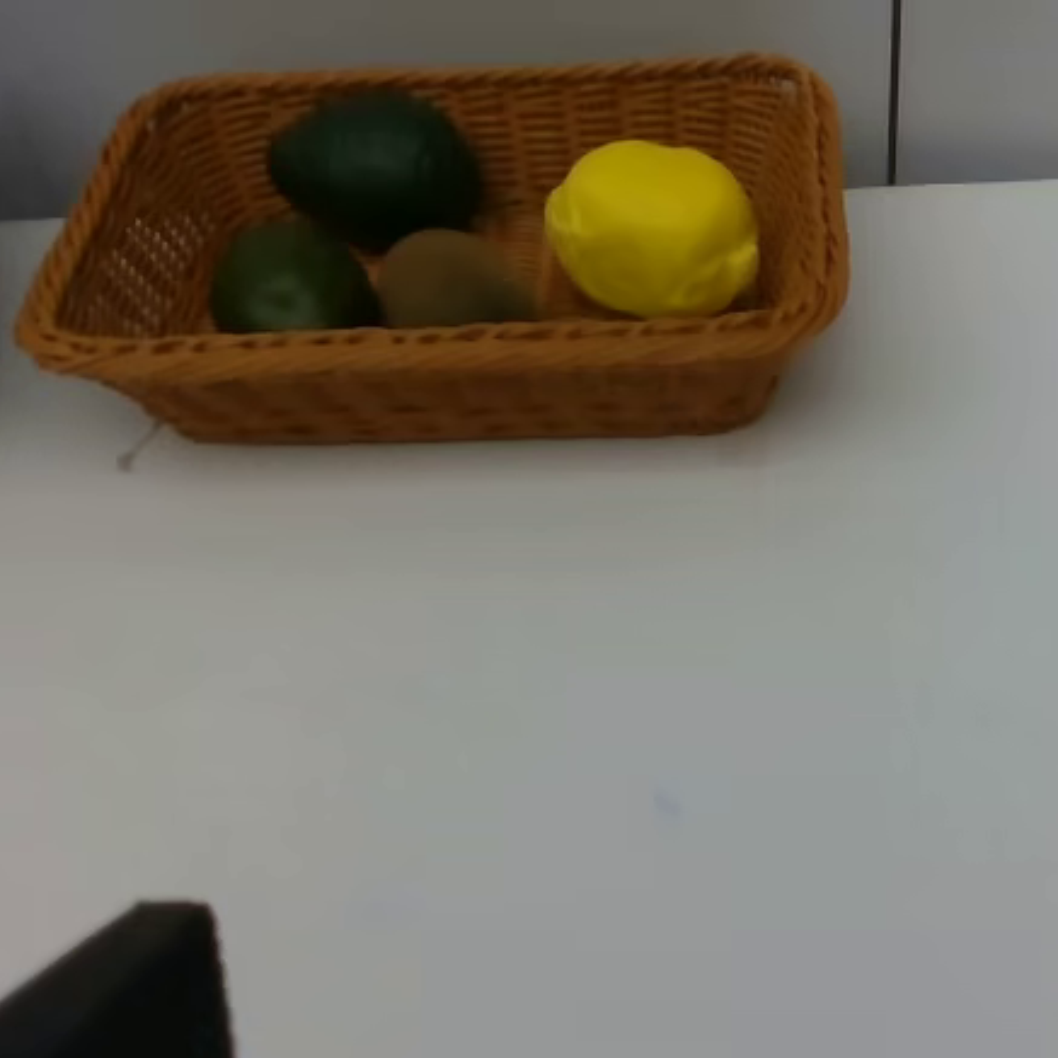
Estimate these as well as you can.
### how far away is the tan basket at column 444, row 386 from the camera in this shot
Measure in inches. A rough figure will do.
~21 in

